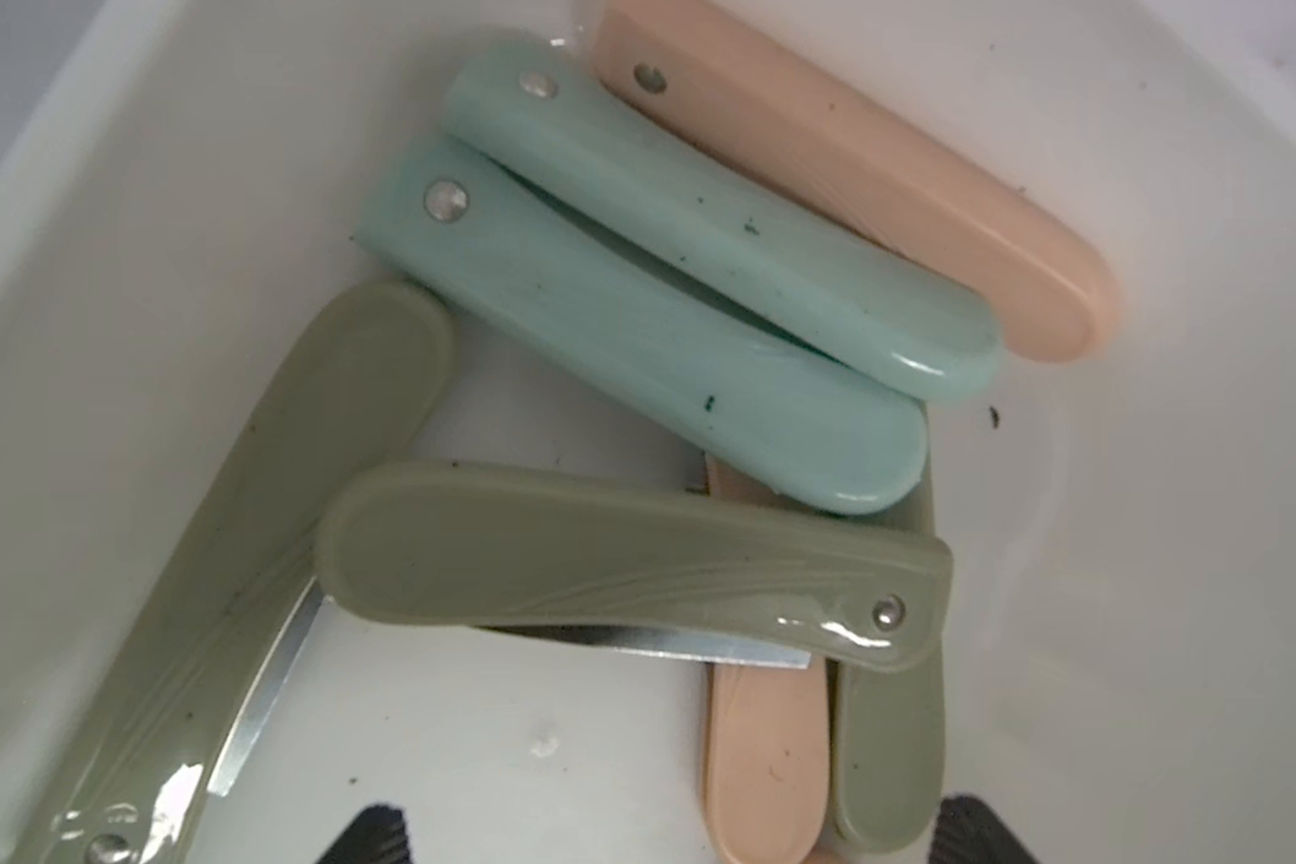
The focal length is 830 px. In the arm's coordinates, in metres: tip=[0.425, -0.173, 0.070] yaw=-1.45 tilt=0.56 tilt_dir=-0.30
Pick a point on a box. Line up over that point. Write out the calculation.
Box: at (1207, 417)
Going straight down, the gripper lands at: (568, 691)
Offset right in the image ~ 0.099 m
Offset up in the image ~ 0.043 m
Image right, in the arm's axes = (cos(yaw), sin(yaw)) = (cos(-1.45), sin(-1.45)) = (0.121, -0.993)
Image up, in the arm's axes = (-sin(yaw), cos(yaw)) = (0.993, 0.121)
Move = offset right * image right + offset up * image up = 0.099 * (0.121, -0.993) + 0.043 * (0.993, 0.121) = (0.055, -0.093) m
Goal = tip + move = (0.425, -0.173) + (0.055, -0.093) = (0.480, -0.266) m
Length of the move = sqrt(0.055**2 + (-0.093)**2) = 0.108 m
Already lined up (within 0.02 m)? 0.108 >= 0.02, so no
